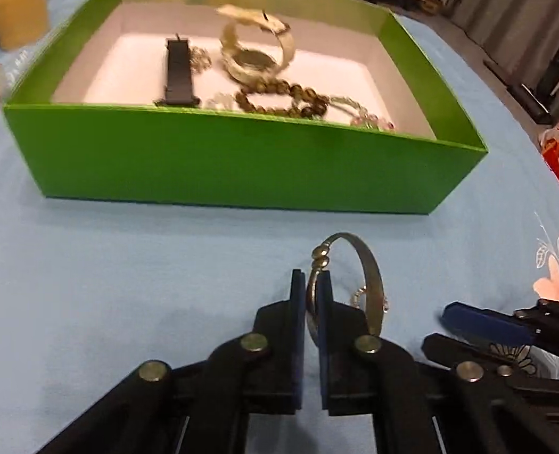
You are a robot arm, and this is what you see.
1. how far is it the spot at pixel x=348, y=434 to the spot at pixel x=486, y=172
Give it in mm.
275 millimeters
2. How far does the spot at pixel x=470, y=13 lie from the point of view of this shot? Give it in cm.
185.1 centimeters
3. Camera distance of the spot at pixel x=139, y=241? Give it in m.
0.171 meters
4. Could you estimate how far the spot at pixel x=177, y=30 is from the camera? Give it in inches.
10.6 inches
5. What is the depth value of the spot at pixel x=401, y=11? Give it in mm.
1786 millimeters
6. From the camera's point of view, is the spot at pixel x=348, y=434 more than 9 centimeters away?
Yes
